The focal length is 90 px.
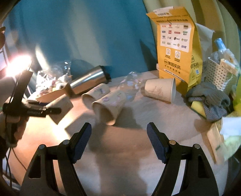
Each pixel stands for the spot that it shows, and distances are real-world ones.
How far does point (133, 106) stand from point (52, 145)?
28.8 centimetres

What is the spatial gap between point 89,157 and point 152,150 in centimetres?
14.0

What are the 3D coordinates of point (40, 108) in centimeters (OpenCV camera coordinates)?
(-18.3, 2.2, 15.7)

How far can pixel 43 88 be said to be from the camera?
1.168 ft

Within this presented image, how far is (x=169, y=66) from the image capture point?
10.18 inches

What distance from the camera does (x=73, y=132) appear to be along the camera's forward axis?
0.246 metres

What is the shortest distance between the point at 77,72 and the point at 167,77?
0.422 metres

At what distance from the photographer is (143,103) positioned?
0.271 meters

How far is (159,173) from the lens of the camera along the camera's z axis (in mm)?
120

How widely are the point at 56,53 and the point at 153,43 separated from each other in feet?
1.574

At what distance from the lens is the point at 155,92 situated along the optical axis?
0.793ft

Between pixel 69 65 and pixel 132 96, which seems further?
pixel 69 65

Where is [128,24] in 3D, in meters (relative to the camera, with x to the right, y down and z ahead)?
(0.036, -0.315, 0.295)

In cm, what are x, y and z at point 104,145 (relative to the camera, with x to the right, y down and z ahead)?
(-3.6, 11.0, 19.7)

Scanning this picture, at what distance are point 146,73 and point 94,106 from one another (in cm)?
29.6

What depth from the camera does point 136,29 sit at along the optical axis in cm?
31.2

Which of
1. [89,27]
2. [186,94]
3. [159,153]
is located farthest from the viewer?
[89,27]

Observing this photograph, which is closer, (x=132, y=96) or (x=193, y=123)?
(x=193, y=123)

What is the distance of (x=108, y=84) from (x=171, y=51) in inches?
11.31

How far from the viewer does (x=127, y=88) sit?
0.889ft

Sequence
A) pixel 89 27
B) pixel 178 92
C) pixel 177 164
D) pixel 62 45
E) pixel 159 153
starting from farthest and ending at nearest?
pixel 62 45
pixel 89 27
pixel 178 92
pixel 159 153
pixel 177 164

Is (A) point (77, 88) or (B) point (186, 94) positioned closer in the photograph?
(B) point (186, 94)

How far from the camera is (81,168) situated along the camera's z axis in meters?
0.157
